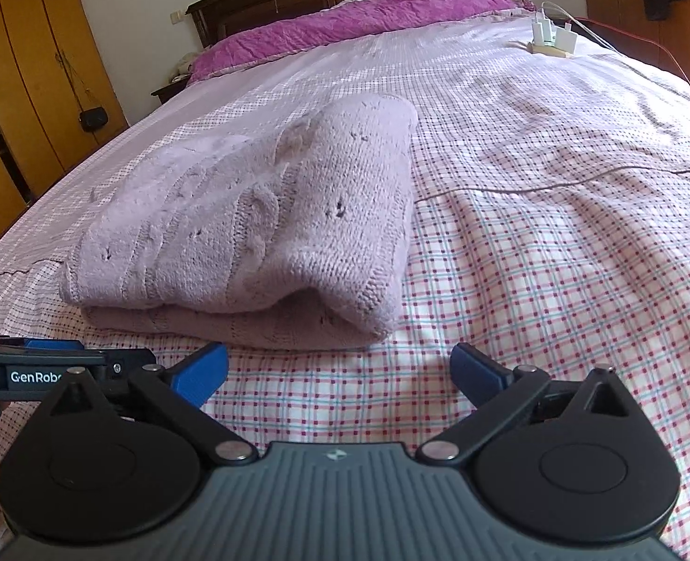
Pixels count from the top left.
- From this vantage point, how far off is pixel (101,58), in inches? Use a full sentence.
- Seen from the camera, pixel (101,58) lies at a depth of 72.7 in.
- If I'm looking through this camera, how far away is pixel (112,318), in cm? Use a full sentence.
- Pixel (112,318) lies at roughly 21.0 cm from the camera.
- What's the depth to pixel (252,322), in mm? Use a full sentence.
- The depth of pixel (252,322) is 184 mm.
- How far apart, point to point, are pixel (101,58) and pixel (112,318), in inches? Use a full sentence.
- The distance of pixel (101,58) from pixel (112,318) is about 118.4 in.
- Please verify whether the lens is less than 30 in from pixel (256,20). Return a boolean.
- false
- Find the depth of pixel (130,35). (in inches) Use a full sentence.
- The range from the camera to pixel (130,35) is 69.3 in.
